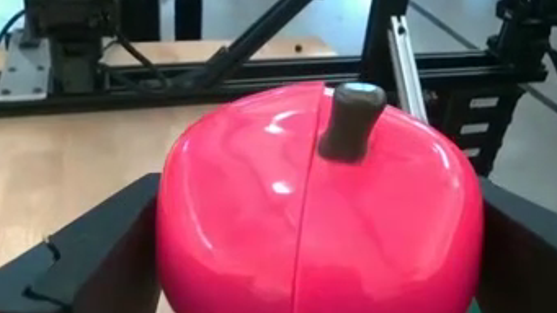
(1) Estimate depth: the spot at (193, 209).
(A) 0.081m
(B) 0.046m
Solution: A
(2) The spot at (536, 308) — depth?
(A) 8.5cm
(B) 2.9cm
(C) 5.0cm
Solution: A
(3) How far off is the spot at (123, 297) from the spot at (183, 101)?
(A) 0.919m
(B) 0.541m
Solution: B
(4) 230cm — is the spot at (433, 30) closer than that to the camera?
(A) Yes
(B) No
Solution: B
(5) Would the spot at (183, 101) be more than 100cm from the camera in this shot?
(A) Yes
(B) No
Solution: B
